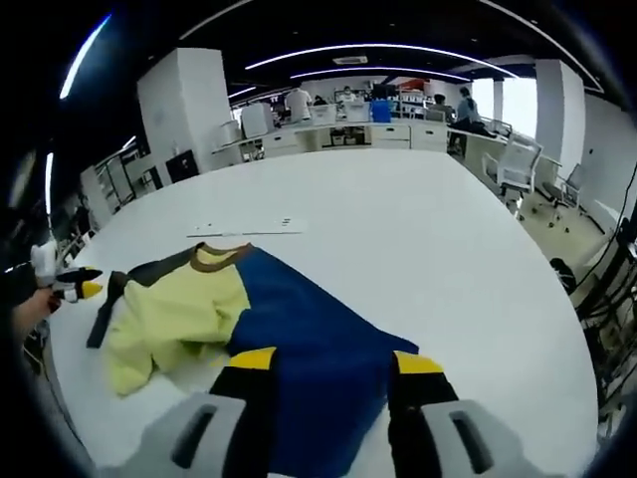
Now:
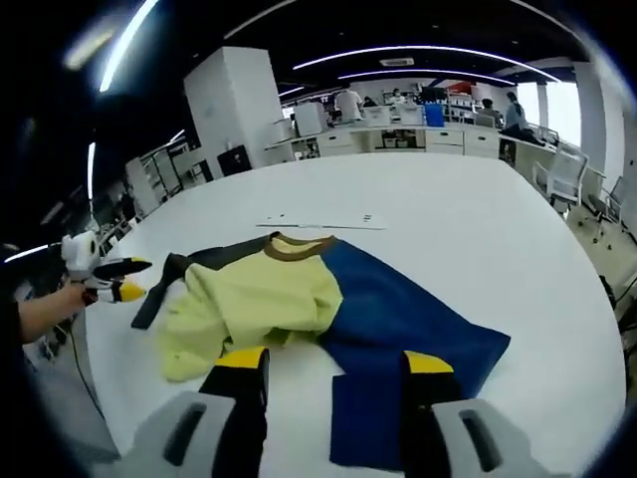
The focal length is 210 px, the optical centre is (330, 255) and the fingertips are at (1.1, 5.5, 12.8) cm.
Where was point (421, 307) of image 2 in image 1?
[325, 314]
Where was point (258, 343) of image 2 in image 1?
[173, 355]
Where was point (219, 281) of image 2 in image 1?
[146, 297]
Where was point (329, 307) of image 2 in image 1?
[230, 318]
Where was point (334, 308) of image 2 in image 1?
[235, 319]
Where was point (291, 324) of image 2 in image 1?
[197, 336]
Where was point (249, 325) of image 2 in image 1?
[162, 339]
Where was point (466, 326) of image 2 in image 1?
[372, 332]
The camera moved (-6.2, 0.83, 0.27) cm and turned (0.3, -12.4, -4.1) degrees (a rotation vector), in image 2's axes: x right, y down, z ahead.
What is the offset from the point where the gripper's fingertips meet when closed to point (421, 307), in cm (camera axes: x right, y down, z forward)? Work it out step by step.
In image 1: (325, 314)
Lens distortion: too large to triangulate
Depth: about 20.9 cm
Right of the camera: about 9.9 cm
Down from the camera: about 5.6 cm
Offset = (right, down, depth) - fingertips = (9.9, 5.6, 20.9) - (1.1, 5.5, 12.8) = (8.8, 0.1, 8.1) cm
Is that point where the fingertips would close? no
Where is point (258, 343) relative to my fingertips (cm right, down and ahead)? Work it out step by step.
In image 1: (173, 355)
Lens distortion: too large to triangulate
Depth: about 17.8 cm
Right of the camera: about -6.7 cm
Down from the camera: about 8.3 cm
Offset = (right, down, depth) - fingertips = (-6.7, 8.3, 17.8) - (1.1, 5.5, 12.8) = (-7.8, 2.8, 5.0) cm
Is that point where the fingertips would close? no
